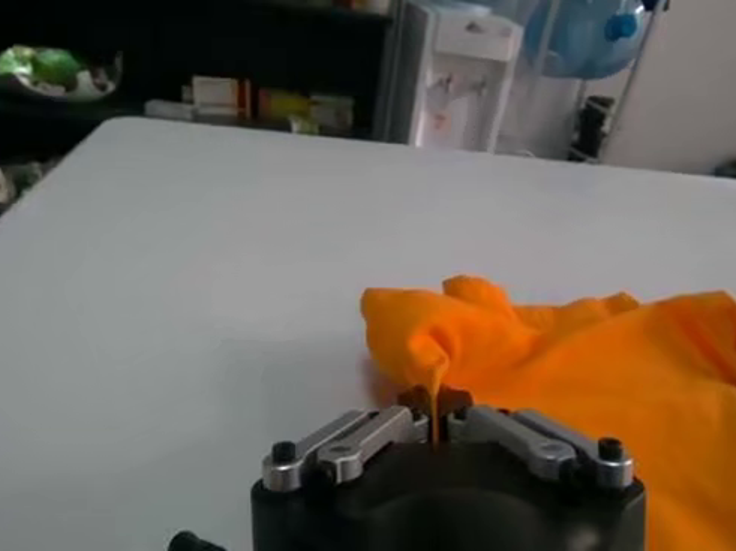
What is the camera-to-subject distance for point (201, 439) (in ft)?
0.754

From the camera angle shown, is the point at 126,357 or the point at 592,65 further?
the point at 592,65

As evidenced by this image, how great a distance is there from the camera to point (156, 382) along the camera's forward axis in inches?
10.06

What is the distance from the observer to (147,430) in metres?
0.231

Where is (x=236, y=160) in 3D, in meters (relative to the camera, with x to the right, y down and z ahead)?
(-0.131, -0.114, 0.507)

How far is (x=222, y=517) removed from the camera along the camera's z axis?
0.200 metres

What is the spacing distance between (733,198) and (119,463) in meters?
0.731

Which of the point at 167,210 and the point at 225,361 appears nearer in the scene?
the point at 225,361

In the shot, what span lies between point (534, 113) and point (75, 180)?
6.010ft

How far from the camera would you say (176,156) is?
0.495 metres

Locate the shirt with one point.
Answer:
[628,390]

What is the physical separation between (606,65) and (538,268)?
1.338m

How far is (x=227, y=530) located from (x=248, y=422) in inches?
2.10

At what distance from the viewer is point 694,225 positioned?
1.697 feet

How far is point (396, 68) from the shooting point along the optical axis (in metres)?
1.584

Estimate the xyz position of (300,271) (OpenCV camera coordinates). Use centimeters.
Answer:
(-4.7, -0.2, 35.4)

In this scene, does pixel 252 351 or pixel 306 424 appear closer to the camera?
pixel 306 424

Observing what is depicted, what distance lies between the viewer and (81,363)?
26.1 cm
